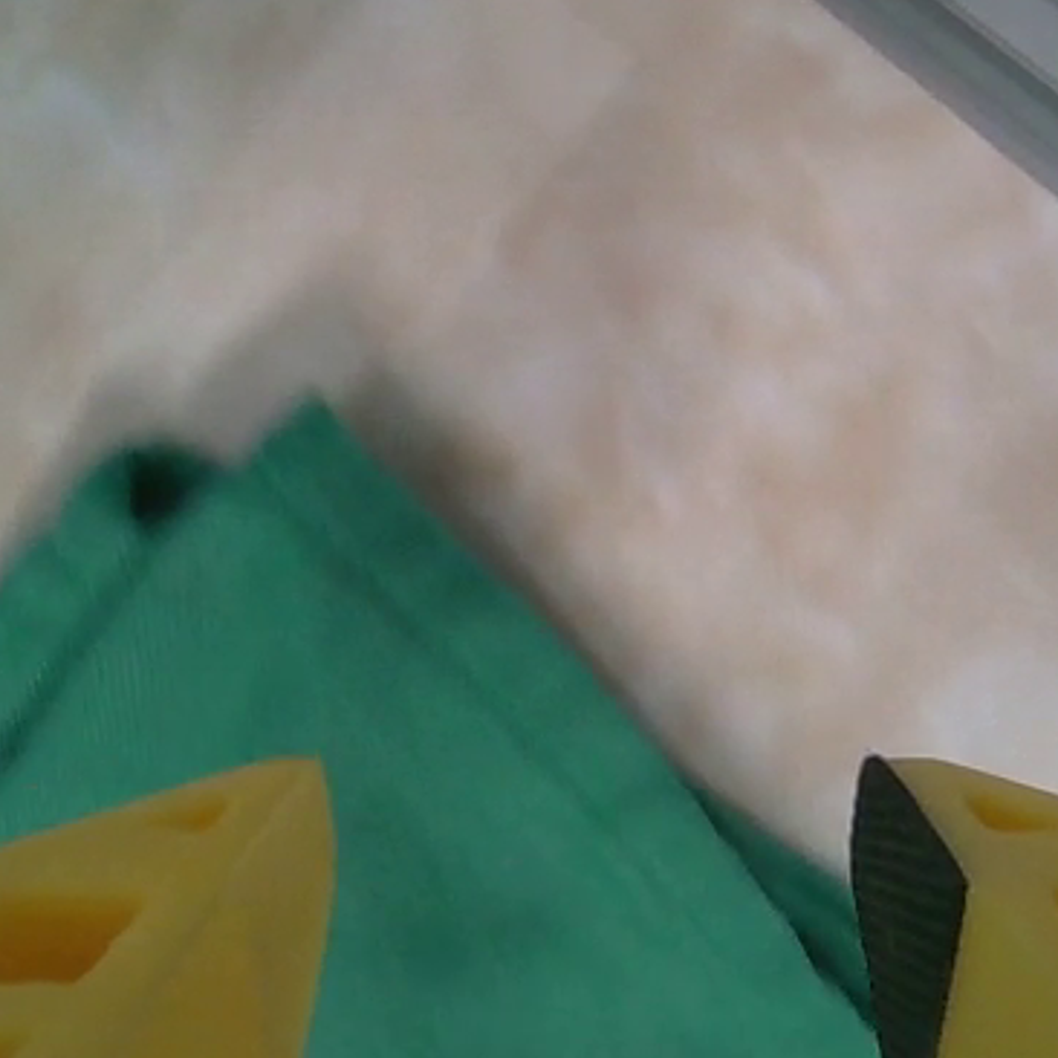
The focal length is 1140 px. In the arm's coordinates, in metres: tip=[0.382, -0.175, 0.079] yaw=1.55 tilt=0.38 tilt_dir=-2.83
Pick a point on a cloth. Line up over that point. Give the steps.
Cloth: pixel (544, 900)
Where the gripper would land: (661, 582)
Error right in the image ≈ -0.017 m
Error up in the image ≈ -0.048 m
Image right, in the arm's axes = (cos(yaw), sin(yaw)) = (cos(1.55), sin(1.55)) = (0.021, 1.000)
Image up, in the arm's axes = (-sin(yaw), cos(yaw)) = (-1.000, 0.021)
Move = error right · image right + error up · image up = -0.017 · (0.021, 1.000) + (-0.048) · (-1.000, 0.021) = (0.048, -0.018) m
Target = tip + move = (0.382, -0.175) + (0.048, -0.018) = (0.430, -0.193) m
Distance to move = √(0.048² + (-0.018)²) = 0.051 m
Lined up before the move (within 0.02 m)? 0.051 ≥ 0.02, so no
